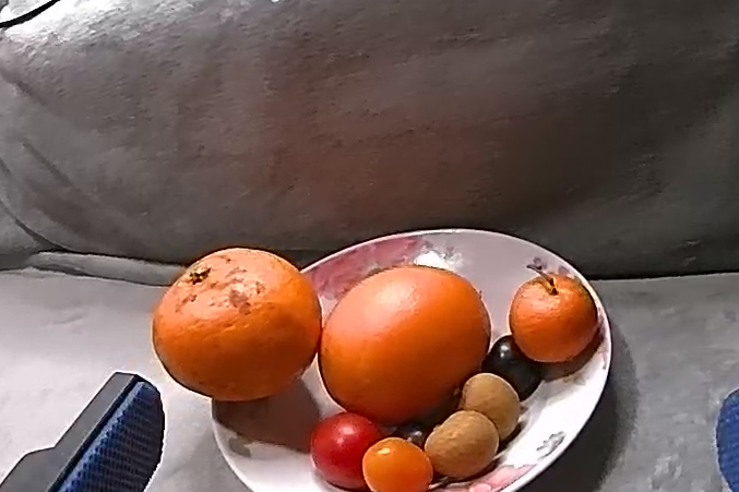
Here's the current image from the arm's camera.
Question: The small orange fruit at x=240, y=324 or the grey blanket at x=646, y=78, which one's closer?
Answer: the small orange fruit

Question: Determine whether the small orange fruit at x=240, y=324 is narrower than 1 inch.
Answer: no

